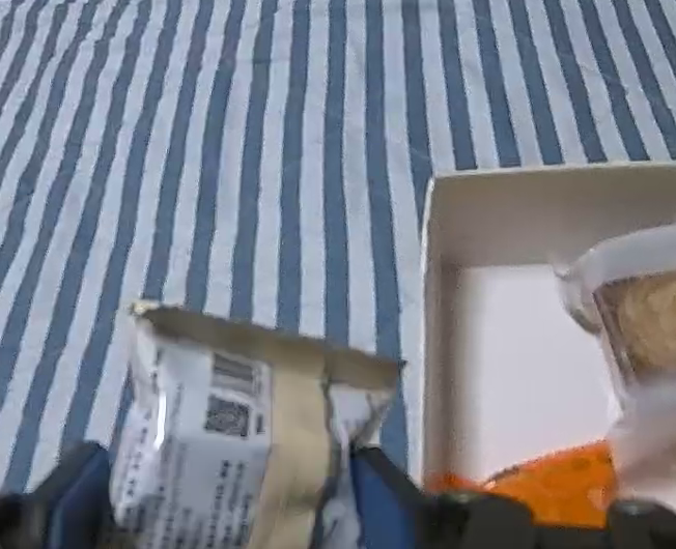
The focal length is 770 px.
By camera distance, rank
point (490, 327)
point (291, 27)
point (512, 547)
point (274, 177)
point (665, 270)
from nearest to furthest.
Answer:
1. point (512, 547)
2. point (665, 270)
3. point (490, 327)
4. point (274, 177)
5. point (291, 27)

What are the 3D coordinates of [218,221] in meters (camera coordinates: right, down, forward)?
(-0.056, -0.025, 0.357)

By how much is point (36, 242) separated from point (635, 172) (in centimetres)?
27.6

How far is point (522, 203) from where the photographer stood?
0.299 meters

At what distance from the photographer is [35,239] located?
14.15 inches

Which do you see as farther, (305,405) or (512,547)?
(305,405)

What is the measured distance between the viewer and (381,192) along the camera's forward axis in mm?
350

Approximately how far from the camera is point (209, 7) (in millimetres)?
460

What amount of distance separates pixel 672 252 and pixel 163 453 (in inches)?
8.72

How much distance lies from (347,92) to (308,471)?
11.98 inches

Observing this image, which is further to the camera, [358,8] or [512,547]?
[358,8]

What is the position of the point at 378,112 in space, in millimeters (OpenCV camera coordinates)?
(22, -82, 387)

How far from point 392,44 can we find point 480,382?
0.728 ft

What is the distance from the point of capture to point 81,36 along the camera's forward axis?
1.521ft

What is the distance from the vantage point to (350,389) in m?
0.138

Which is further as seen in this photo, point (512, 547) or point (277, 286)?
point (277, 286)

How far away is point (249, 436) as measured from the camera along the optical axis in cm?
12.2

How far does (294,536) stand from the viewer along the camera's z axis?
0.403 ft

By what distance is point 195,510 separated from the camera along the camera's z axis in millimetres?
119

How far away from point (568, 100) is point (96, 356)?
0.854ft

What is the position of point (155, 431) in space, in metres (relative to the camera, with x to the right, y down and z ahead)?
(-0.029, 0.025, 0.119)

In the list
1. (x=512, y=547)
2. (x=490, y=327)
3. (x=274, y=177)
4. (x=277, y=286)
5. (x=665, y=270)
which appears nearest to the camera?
(x=512, y=547)

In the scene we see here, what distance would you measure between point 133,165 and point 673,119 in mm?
279
